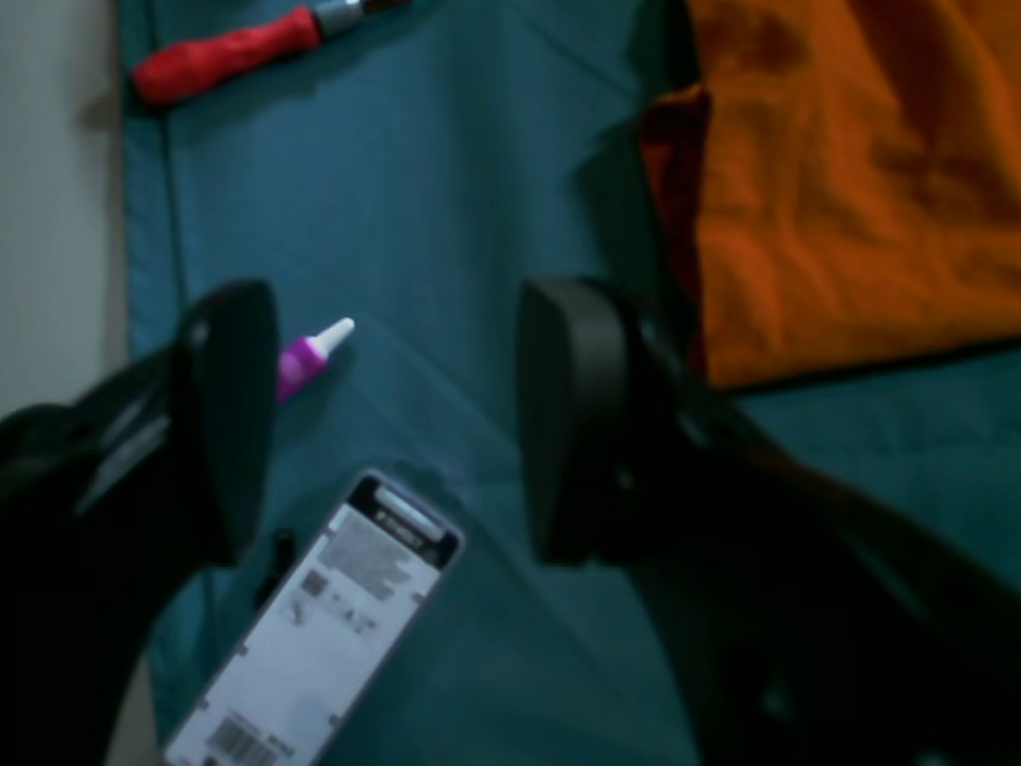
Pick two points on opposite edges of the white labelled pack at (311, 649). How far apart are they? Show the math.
True size ≈ 4.8 cm
Opposite edges: (257, 612), (367, 687)
Apparent size = √((367 − 257)² + (687 − 612)²) = 133 px
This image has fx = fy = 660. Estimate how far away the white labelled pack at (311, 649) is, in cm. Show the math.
Depth = focal length × true size / apparent size = 660 × 4.8 / 133 = 23.8 cm
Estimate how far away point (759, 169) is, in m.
0.252
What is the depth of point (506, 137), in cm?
27.8
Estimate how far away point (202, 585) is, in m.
0.264
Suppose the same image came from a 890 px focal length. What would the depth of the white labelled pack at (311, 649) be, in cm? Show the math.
Depth = focal length × true size / apparent size = 890 × 4.8 / 133 = 32.1 cm
